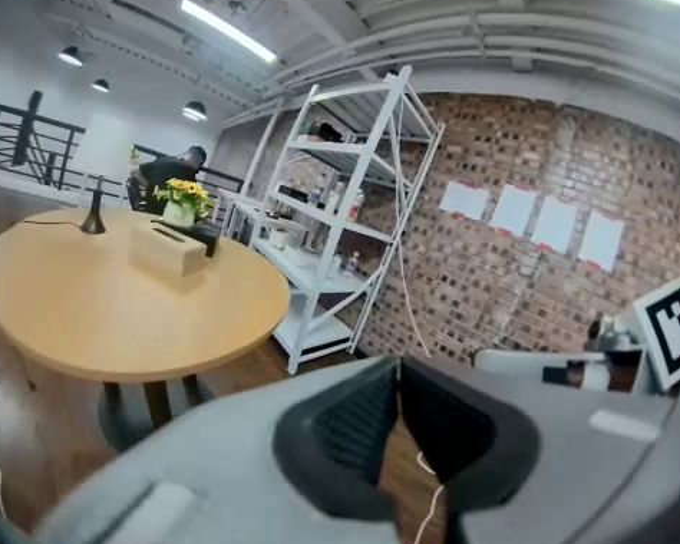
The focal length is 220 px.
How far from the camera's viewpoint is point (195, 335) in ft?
1.313

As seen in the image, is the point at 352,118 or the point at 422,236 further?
the point at 352,118

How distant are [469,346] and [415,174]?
121.5cm

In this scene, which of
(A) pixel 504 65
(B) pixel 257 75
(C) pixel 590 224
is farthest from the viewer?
(B) pixel 257 75

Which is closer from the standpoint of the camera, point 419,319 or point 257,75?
point 419,319

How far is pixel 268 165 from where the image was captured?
118.71 inches

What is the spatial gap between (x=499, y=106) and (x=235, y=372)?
2349 millimetres

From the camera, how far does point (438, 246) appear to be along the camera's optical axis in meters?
1.261

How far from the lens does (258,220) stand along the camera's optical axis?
5.569 feet

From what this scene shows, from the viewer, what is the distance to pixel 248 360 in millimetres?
1296

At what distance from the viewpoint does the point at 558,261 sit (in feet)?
2.514

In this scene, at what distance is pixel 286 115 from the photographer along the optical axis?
2.937m

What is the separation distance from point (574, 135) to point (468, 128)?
0.701 metres

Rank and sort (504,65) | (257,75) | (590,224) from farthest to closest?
1. (257,75)
2. (504,65)
3. (590,224)

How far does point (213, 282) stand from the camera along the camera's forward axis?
612mm

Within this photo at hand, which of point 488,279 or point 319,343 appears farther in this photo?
point 319,343

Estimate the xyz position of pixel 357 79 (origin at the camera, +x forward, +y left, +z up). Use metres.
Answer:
(1.889, -0.095, 2.132)

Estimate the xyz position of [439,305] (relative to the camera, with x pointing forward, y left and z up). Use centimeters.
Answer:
(124.1, -60.9, -21.6)

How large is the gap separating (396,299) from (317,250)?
0.936 m

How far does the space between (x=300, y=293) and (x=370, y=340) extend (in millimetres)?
815

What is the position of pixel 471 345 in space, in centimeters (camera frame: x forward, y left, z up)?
(108.7, -74.4, -44.9)

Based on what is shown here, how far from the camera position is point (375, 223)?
1.627 m

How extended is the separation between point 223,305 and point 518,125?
173.6cm
